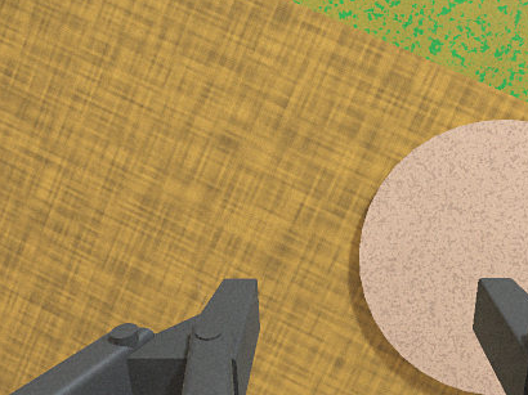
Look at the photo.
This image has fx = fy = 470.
So if I just push forward from here, do I pass within 2 cm of the coaster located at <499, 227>?
Options: No | Yes
Answer:
No
So if I just push forward from here, do I pass within 5 cm of pixel <307, 106>?
Options: No | Yes
Answer:
Yes
Relative to my fingertips, how far to the side is pixel <39, 290>?
Options: 13.2 cm to the right | 13.2 cm to the left
Answer:
13.2 cm to the left
Along the approach direction, how far is the coaster past the fingertips?
Options: 6.7 cm | 19.9 cm | 34.1 cm | 11.6 cm
Answer:
6.7 cm
